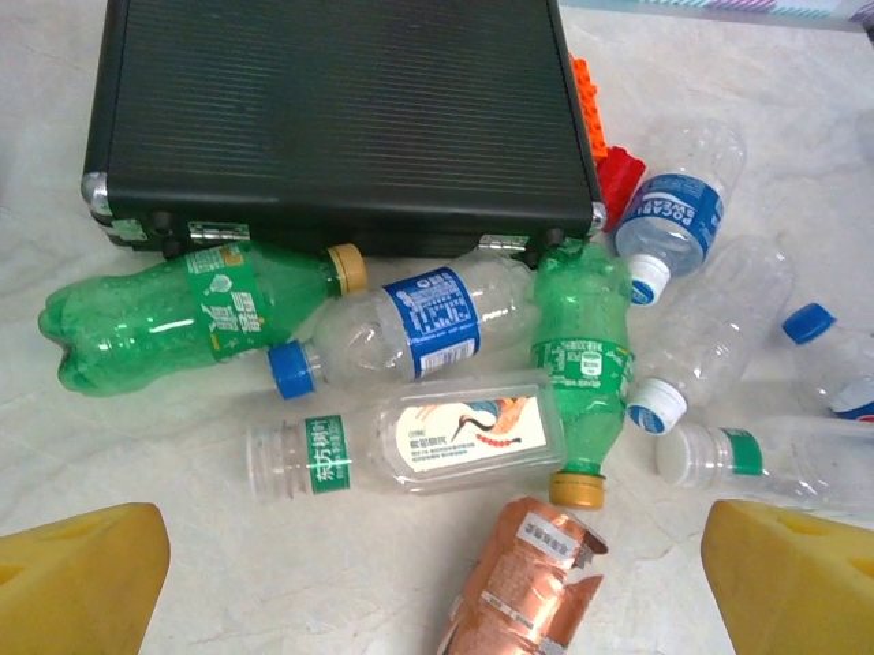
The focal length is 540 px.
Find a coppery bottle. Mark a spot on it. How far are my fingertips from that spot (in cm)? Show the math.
Where the fingertips would meet: at (433, 532), depth: about 9.3 cm
Coppery bottle: at (526, 587), depth: about 25.3 cm
Forward = object depth - fingertip depth = 25.3 - 9.3 = 16.0 cm
Right of the fingertips: about 4.5 cm
Down from the fingertips: about 8.7 cm
Straight-line distance = sqrt(forward^2 + right^2 + down^2) = sqrt(16.0^2 + 4.5^2 + 8.7^2) = 18.8 cm
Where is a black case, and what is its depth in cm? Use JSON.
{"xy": [342, 109], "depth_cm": 31.5}
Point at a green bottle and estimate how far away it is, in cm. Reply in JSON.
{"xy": [164, 321], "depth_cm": 25.8}
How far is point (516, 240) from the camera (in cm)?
33.9
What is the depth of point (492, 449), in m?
0.271
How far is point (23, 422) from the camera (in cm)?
27.7
